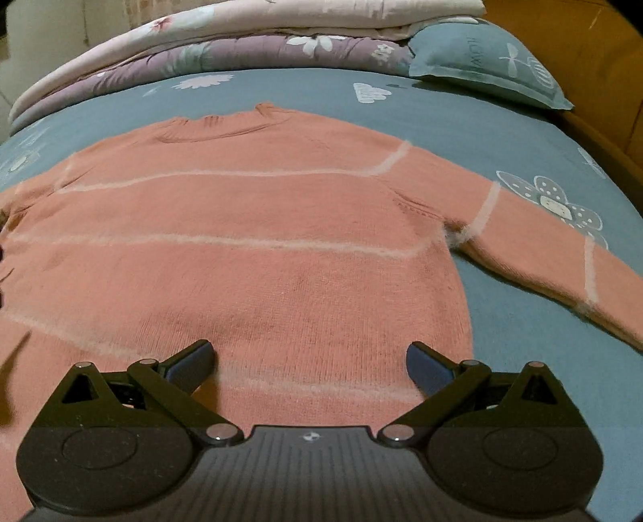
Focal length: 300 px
| depth of the point at [395, 248] | 18.5 cm |
| lens-to-point at [144, 96] distance | 53.1 cm |
| proximity winner the point at [347, 383] vs the point at [122, 59] | the point at [347, 383] |
| distant one of the point at [171, 373], the point at [499, 255] | the point at [499, 255] |
| real distance the point at [499, 255] to the point at [347, 383] | 14.1 cm |
| the point at [206, 269] depth from viewpoint | 17.6 cm |
